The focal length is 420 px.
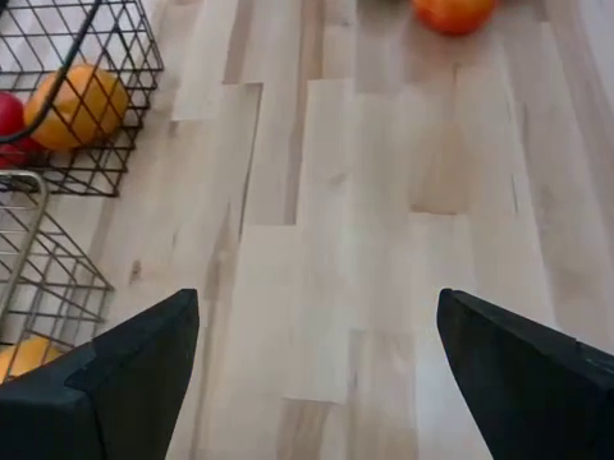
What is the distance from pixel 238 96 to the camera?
1.302 feet

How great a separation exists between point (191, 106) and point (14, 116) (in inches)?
6.04

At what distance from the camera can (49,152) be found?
38.7 cm

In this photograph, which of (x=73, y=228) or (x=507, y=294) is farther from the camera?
(x=73, y=228)

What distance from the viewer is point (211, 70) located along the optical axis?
0.416m

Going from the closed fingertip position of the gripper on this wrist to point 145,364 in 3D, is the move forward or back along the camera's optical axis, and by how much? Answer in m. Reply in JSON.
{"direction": "back", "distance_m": 0.037}

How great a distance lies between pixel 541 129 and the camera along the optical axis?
0.345 m

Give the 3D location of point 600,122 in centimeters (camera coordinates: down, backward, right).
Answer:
(-8.6, -34.2, 23.3)

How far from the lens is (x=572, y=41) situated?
1.253 ft

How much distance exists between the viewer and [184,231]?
1.108ft

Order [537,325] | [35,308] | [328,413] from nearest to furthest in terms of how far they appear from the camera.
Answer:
[537,325] → [328,413] → [35,308]

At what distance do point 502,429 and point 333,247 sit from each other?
0.780 ft

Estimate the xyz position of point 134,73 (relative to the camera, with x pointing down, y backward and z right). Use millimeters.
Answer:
(-160, -412, -176)

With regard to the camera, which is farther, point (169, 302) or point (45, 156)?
point (45, 156)

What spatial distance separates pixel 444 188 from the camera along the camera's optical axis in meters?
0.331

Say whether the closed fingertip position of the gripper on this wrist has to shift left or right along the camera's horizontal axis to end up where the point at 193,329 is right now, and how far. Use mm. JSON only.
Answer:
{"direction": "left", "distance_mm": 32}

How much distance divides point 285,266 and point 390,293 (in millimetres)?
79

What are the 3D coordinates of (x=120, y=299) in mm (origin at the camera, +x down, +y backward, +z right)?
(55, -317, -147)

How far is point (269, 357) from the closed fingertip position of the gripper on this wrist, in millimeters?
192

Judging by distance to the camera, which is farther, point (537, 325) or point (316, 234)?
point (316, 234)

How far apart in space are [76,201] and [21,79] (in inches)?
7.86

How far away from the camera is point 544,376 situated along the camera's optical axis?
72 millimetres

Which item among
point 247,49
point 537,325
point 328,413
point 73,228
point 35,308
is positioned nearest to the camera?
point 537,325

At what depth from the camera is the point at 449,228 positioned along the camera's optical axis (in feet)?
1.036

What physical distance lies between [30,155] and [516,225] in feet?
1.376

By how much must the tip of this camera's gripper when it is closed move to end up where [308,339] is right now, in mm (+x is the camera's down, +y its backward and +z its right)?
(56, -180, -3)

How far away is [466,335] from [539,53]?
14.94 inches
